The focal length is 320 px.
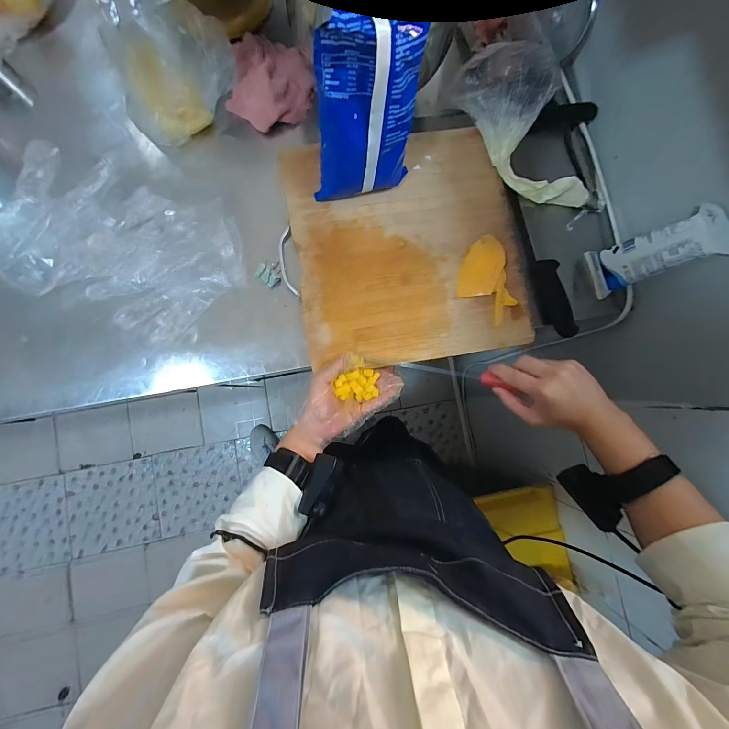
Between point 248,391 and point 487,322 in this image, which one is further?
point 248,391

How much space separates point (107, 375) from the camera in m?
0.447

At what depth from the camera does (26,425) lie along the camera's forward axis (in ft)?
3.535

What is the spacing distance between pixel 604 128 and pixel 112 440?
1.562 metres

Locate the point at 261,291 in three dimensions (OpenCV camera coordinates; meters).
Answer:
(-0.154, -0.110, 0.481)

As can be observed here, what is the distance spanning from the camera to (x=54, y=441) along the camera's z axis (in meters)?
1.099

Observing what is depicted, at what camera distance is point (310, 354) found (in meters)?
0.468

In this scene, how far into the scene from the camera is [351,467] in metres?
0.450

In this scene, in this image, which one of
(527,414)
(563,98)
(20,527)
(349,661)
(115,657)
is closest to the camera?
(349,661)

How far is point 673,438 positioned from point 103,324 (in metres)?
0.864

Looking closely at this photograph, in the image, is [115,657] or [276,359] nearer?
[115,657]

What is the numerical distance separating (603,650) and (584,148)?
66.0 centimetres

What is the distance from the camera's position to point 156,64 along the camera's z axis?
0.430m

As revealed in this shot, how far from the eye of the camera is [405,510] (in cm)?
35.0

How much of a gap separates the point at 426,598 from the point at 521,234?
52.4 centimetres

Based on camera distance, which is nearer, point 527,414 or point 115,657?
point 115,657

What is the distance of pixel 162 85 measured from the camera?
435mm

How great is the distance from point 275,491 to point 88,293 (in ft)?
1.236

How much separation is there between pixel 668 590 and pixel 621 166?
0.567 meters

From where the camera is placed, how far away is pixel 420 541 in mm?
276

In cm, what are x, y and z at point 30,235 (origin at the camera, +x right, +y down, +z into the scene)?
(-43.9, -17.0, 41.5)

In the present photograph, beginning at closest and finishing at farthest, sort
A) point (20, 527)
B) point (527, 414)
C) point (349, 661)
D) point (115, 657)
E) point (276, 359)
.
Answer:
point (349, 661)
point (115, 657)
point (527, 414)
point (276, 359)
point (20, 527)

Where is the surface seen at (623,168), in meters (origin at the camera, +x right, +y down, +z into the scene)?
(0.399, -0.302, 0.503)
